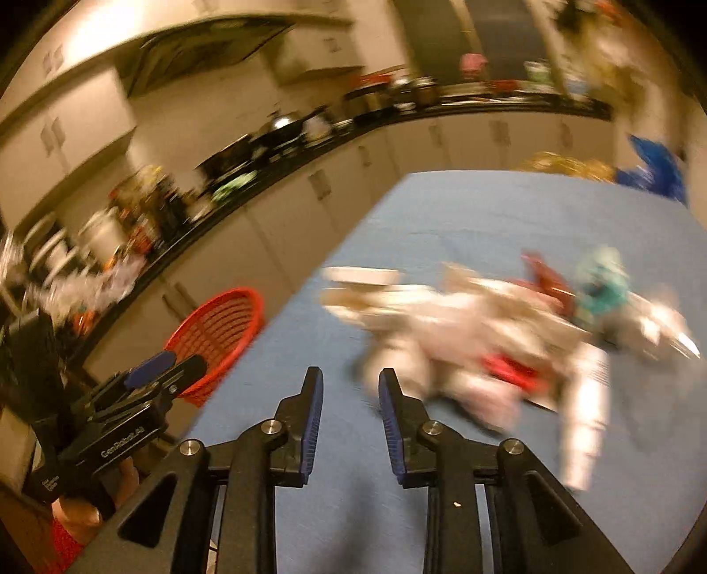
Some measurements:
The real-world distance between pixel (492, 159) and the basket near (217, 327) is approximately 154.2 cm.
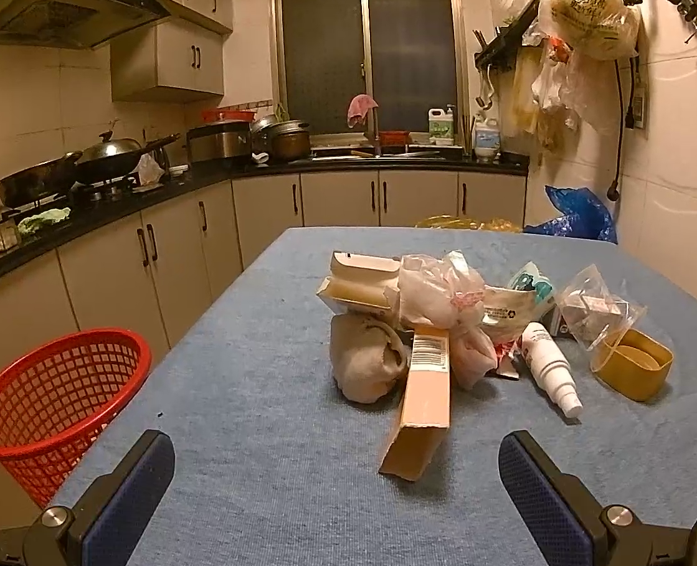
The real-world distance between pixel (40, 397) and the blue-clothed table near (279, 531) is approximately 34.5 cm.
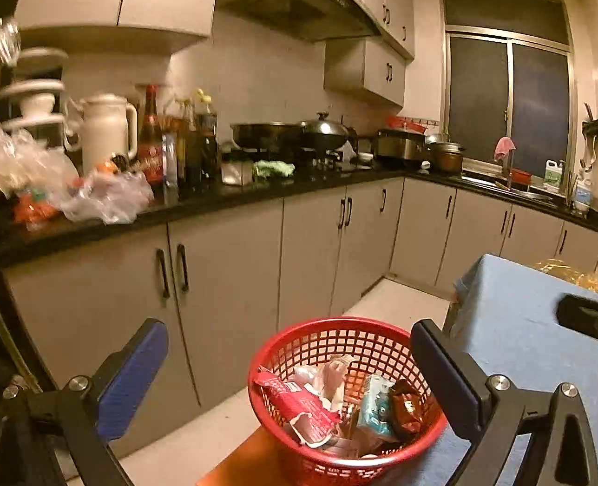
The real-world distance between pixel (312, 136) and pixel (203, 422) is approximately 128.1 cm.
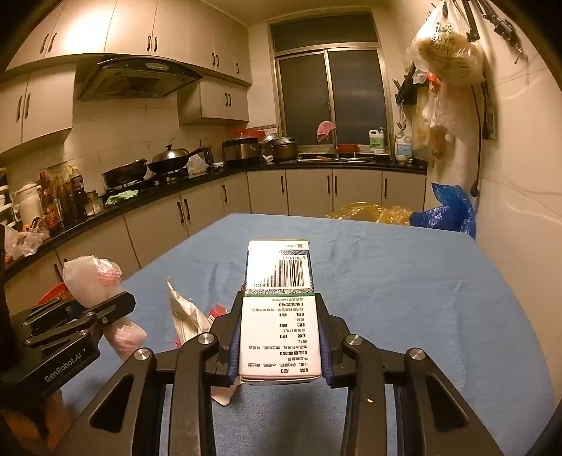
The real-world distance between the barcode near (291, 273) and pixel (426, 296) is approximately 25.0 cm.
